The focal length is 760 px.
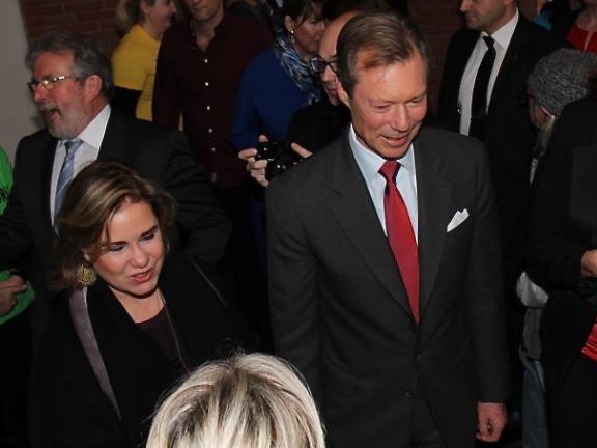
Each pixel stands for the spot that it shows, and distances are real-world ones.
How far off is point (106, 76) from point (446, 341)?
1.82 metres

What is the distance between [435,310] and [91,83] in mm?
1739

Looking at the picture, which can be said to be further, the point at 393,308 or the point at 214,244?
the point at 214,244

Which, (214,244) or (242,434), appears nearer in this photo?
(242,434)

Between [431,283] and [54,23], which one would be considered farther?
[54,23]

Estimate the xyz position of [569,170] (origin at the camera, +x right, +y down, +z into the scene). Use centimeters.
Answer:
(78, -15, 217)

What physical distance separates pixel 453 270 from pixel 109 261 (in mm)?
983

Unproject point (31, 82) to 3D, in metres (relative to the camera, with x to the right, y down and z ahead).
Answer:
(-1.09, -0.58, 3.14)

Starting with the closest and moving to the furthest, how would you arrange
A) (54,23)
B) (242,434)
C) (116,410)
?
(242,434)
(116,410)
(54,23)

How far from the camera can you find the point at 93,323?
2050mm

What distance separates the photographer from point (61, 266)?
2.19 metres

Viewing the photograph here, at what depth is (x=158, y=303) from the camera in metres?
2.28

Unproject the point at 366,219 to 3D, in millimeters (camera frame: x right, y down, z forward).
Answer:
(190, -12, 2108)

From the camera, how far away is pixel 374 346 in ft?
7.18

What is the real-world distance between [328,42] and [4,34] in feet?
15.2

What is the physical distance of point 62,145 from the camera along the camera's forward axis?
122 inches

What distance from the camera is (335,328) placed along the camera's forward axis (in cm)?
224

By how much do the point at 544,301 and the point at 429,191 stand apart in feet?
2.86

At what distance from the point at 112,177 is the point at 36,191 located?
38.6 inches

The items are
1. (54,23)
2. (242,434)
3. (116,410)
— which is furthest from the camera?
(54,23)

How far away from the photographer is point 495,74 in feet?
12.5

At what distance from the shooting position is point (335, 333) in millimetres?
2246

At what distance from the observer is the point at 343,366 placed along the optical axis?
226 cm
